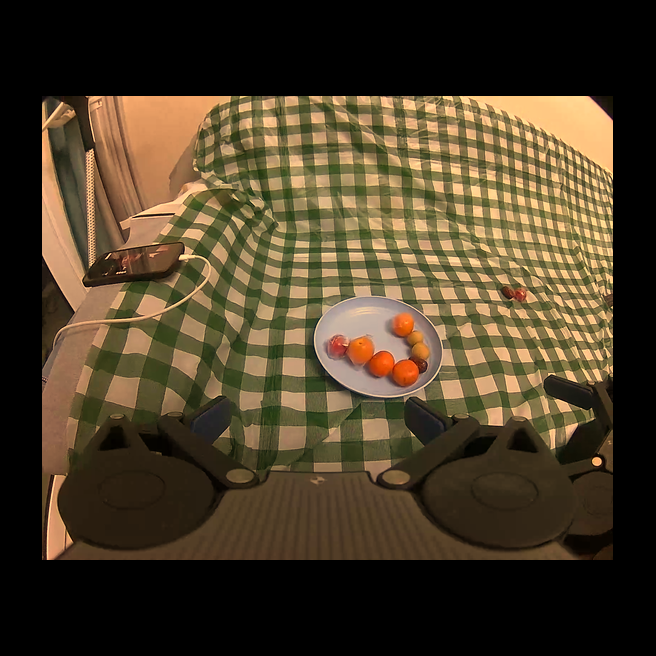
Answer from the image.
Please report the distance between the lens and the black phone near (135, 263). 293 mm.
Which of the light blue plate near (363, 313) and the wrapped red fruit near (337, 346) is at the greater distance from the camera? The light blue plate.
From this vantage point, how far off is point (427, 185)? 566 mm.
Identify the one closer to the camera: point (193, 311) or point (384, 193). Point (193, 311).
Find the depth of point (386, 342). 417 mm.
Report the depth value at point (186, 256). 315 mm.
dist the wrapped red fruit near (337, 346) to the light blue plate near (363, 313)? 99 mm.
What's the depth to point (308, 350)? 409 mm.
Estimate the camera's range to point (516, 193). 552 mm.
